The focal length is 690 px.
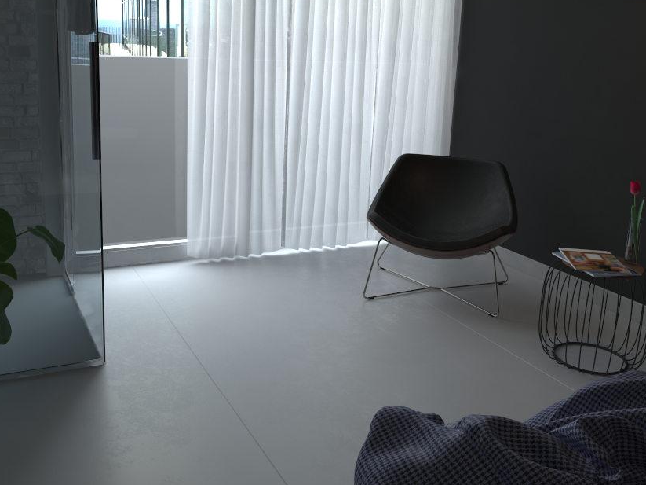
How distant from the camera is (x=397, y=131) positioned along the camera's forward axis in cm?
451

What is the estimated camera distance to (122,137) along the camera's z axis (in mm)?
3839

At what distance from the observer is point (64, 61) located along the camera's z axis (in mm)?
2442

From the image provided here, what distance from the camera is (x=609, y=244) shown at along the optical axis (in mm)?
3638

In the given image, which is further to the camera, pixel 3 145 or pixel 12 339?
pixel 12 339

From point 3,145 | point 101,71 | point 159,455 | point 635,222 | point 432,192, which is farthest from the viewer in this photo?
point 432,192

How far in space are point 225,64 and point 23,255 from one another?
1.74 m

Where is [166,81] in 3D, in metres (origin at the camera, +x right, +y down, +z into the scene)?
(-0.89, -0.91, 3.86)

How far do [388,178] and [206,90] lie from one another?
114 centimetres

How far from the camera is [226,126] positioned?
393 cm

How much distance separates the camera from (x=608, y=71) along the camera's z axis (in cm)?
352

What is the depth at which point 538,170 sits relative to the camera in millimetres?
4023

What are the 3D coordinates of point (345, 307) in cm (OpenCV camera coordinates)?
(11, 33, 354)

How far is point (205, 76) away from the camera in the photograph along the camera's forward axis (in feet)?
12.4

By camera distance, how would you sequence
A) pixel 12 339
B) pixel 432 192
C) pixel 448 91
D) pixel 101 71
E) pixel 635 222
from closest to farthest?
pixel 12 339 < pixel 635 222 < pixel 101 71 < pixel 432 192 < pixel 448 91

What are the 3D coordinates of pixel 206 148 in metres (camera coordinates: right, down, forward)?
(-0.67, -0.54, 3.97)

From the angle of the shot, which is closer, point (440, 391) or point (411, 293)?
point (440, 391)

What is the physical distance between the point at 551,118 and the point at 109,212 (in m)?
2.56

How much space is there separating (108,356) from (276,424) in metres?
0.86

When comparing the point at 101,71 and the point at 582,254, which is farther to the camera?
the point at 101,71

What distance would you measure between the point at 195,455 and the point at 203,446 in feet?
0.19

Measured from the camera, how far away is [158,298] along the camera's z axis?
3.54m

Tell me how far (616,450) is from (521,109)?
10.1ft
